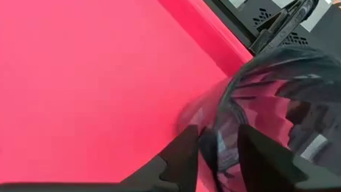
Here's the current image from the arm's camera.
farther target (the small dark translucent faceted cup at (300, 125), point (55, 111)): point (55, 111)
point (275, 100) camera depth: 12.8 centimeters
camera range to point (189, 9): 18.7 centimeters
farther-by point (124, 115) vs point (321, 107): 7.6 centimeters
